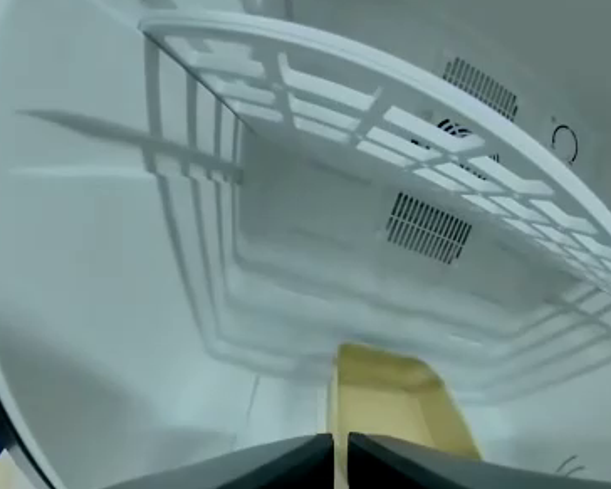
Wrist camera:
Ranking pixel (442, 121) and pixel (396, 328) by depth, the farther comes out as pixel (396, 328).
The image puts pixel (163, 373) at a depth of 13 cm.
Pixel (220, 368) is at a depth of 22 cm.
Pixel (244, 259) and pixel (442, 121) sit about 22 cm from each other.
